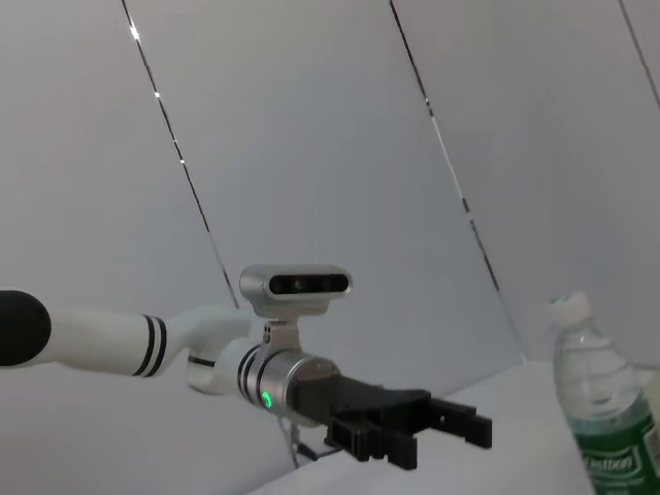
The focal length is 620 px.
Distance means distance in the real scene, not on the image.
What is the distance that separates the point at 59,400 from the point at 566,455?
63.7cm

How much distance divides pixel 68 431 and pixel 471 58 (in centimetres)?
75.5

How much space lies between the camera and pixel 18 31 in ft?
2.885

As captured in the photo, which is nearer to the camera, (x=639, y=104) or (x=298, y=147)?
(x=639, y=104)

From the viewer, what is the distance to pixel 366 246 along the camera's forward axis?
97.4 cm

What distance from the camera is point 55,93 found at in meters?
0.880

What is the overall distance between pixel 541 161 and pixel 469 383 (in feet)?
1.204

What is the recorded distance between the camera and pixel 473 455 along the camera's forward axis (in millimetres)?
708

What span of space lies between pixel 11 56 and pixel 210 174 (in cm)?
31.1

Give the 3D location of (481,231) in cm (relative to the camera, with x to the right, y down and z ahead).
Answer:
(23.2, -2.8, 100.6)

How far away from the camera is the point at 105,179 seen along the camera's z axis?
0.886 m

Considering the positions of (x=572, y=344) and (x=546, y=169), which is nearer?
(x=572, y=344)

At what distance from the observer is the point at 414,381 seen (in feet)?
3.173

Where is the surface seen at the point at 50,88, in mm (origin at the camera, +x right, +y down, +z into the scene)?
(-400, -224, 880)

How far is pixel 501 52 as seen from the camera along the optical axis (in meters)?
0.835

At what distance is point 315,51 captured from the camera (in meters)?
0.987

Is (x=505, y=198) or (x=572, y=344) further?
(x=505, y=198)

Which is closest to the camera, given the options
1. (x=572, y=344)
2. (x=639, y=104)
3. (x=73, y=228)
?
(x=572, y=344)

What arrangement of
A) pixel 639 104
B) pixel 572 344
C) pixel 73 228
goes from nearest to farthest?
1. pixel 572 344
2. pixel 639 104
3. pixel 73 228

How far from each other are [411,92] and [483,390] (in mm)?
483

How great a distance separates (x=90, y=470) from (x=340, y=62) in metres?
0.698

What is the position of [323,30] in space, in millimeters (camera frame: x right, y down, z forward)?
(-22, -346, 993)

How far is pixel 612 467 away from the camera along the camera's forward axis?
451 millimetres
